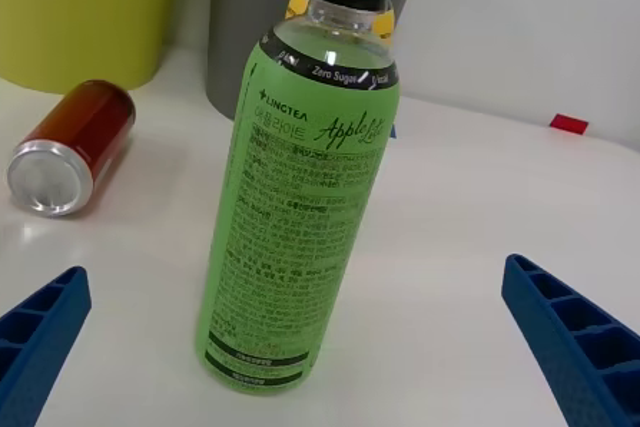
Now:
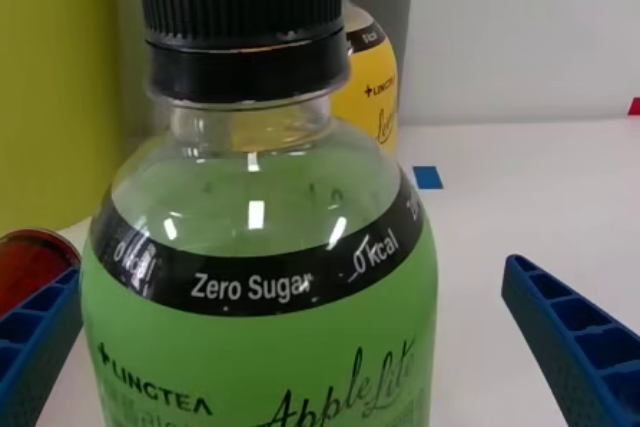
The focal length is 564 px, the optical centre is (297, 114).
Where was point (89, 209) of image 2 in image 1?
[126, 87]
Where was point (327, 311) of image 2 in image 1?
[360, 92]
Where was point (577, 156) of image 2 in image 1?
[501, 143]
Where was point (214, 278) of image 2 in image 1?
[321, 69]
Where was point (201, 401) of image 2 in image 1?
[304, 114]
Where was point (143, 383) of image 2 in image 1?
[281, 105]
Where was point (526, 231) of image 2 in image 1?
[447, 179]
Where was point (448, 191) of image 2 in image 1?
[401, 141]
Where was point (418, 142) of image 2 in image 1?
hidden
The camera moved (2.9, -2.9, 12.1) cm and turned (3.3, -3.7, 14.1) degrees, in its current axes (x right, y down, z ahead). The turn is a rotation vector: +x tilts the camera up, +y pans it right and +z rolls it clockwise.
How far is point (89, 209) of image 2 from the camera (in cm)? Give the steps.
In image 1: (126, 87)
Lens distortion: small
Corrected for the turn = (126, 87) rotated by (-3.3, 3.7, -14.1) degrees = (167, 157)
Shift in x = 167 − 89 = 78 px
Pixels from centre = 167 − 297 = -130 px
Depth = (focal length × move right − pixels from centre × move ahead) ÷ shift = (564 × 2.9 − (-130) × 12.1) ÷ 78 = (1635.6 − (-1573)) ÷ 78 = 3208.6 ÷ 78 = 41.1 cm
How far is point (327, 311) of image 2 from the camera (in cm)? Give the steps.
In image 1: (360, 92)
Lens distortion: small
Corrected for the turn = (360, 92) rotated by (-3.3, 3.7, -14.1) degrees = (393, 105)
Shift in y = 105 − 311 = -206 px
Pixels from centre = 105 − 114 = -9 px
Depth = (focal length × move down − pixels from centre × move ahead) ÷ shift = (564 × (-2.9) − (-9) × 12.1) ÷ (-206) = (-1635.6 − (-108.9)) ÷ (-206) = -1526.7 ÷ (-206) = 7.4 cm
